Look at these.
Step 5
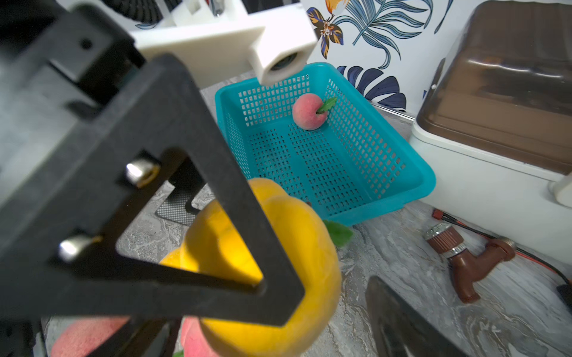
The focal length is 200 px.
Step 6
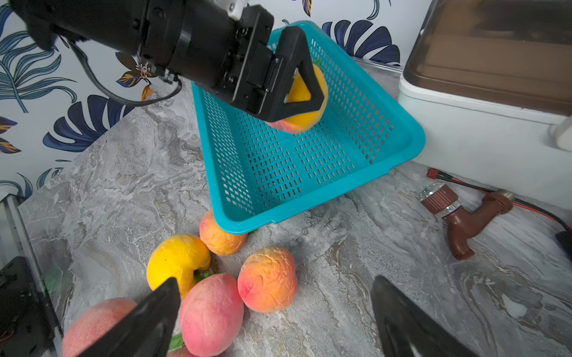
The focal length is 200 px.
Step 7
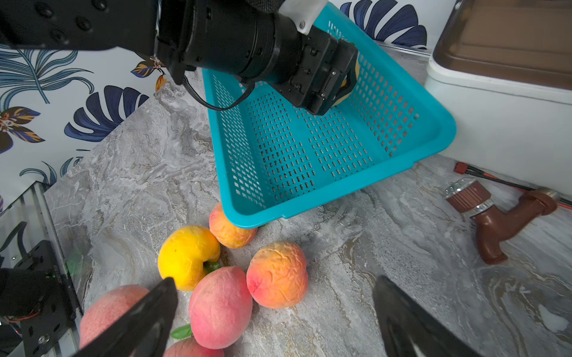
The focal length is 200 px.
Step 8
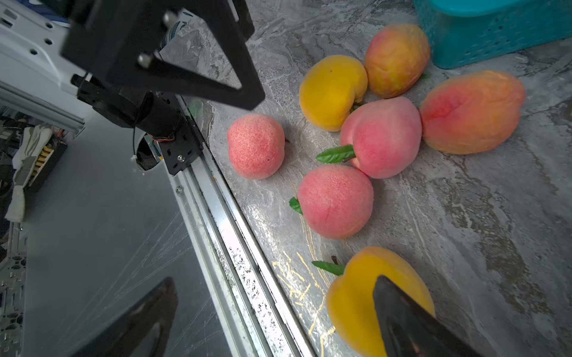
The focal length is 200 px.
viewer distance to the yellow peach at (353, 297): 15.4 cm.
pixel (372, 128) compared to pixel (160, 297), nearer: Pixel (160, 297).
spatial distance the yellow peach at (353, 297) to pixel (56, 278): 57.1 cm.
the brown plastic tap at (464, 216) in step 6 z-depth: 25.1 cm.
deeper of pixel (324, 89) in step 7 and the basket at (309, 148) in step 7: The basket at (309, 148) in step 7.
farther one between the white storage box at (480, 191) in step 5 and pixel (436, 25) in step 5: Pixel (436, 25) in step 5.
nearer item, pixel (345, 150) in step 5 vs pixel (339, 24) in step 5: Pixel (345, 150) in step 5.
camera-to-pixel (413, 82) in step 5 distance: 44.4 cm.
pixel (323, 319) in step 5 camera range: 8.4 cm.
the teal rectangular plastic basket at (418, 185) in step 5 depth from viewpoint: 25.2 cm.
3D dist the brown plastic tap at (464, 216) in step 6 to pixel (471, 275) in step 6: 6.7 cm.
